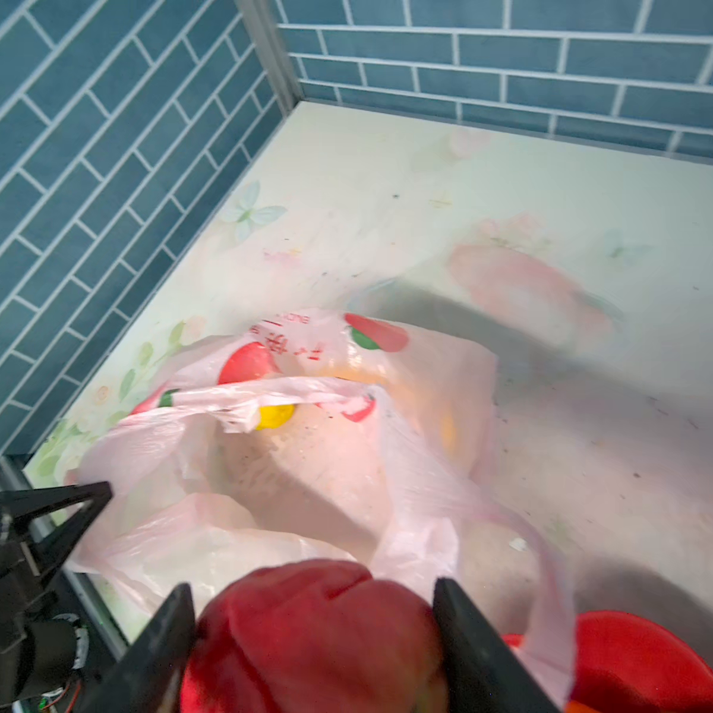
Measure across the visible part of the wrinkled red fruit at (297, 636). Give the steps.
Physical span ≈ 4.7 cm
Edges: (201, 636), (437, 636)
Apparent span = 437 - 201 = 236 px
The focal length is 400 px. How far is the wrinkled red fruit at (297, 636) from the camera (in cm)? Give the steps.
Depth = focal length · physical span / apparent span = 400 · 4.7 / 236 = 8.0 cm
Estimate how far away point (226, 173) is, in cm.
70.5
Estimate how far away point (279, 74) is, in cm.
67.7
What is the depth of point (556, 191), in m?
0.453
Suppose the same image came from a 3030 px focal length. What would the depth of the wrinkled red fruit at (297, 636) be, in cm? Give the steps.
Depth = focal length · physical span / apparent span = 3030 · 4.7 / 236 = 60.3 cm
